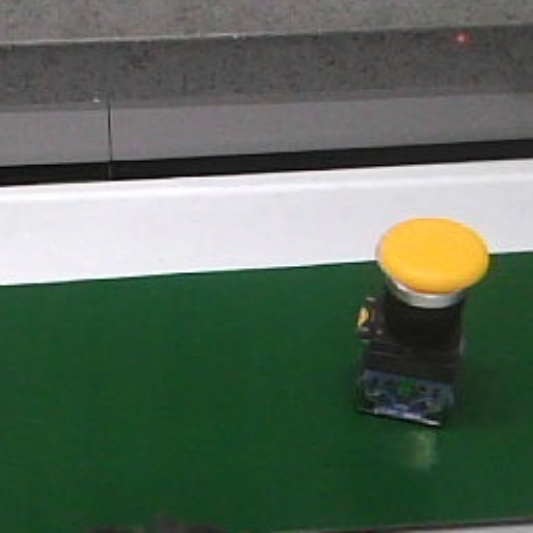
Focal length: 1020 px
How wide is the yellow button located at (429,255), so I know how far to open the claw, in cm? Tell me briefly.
To grasp the yellow button located at (429,255), the gripper must open about 3.8 centimeters.
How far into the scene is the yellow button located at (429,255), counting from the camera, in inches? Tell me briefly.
The z-distance from the camera to the yellow button located at (429,255) is 14.4 inches.
